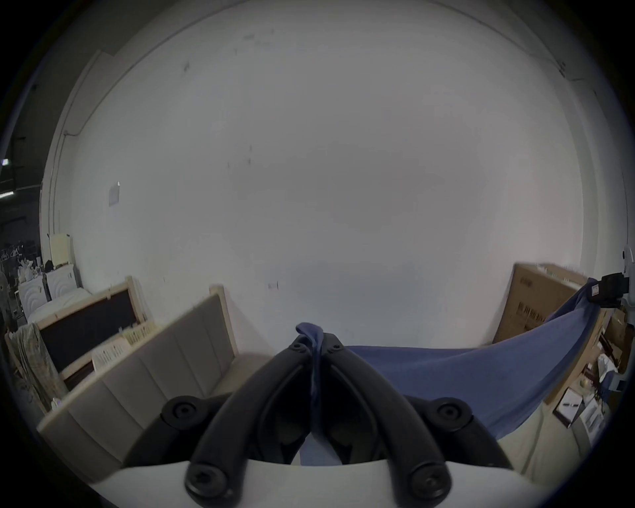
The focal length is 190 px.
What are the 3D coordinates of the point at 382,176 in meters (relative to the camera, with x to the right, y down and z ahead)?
(0.247, -0.301, 0.652)

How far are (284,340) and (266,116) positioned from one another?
3.373 feet

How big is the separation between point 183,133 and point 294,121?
0.626 meters

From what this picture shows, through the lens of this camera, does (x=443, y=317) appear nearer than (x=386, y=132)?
No

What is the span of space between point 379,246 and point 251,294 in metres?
0.591

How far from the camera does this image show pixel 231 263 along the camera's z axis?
2.579 ft

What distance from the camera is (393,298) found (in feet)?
2.422

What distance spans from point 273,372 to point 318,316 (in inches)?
29.62

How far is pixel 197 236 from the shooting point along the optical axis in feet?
2.558

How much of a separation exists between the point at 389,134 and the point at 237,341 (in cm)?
120.3

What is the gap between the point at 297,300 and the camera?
2.576ft

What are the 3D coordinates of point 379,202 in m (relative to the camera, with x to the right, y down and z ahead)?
(0.233, -0.199, 0.674)

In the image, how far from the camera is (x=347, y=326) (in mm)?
784

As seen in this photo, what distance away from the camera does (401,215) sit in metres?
0.673

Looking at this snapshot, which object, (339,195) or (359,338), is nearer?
(339,195)

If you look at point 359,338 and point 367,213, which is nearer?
point 367,213

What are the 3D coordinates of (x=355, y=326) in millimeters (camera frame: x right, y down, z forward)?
(167, 317, 780)

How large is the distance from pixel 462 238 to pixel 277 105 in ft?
3.236

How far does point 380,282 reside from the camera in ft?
2.399

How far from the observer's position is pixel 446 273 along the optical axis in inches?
27.28

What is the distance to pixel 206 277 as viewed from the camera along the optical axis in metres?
0.816
